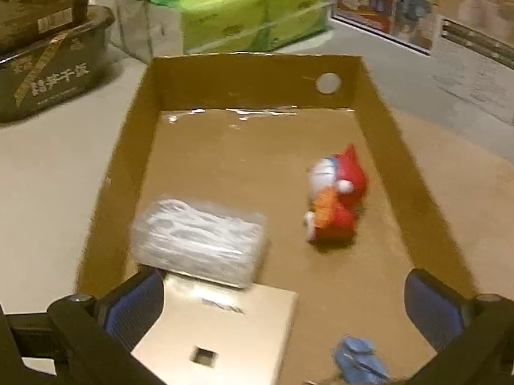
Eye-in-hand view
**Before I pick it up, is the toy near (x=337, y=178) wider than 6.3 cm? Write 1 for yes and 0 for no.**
0

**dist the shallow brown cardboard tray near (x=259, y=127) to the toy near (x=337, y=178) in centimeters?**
13.7 cm

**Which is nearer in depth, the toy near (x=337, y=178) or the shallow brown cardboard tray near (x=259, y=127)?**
The toy

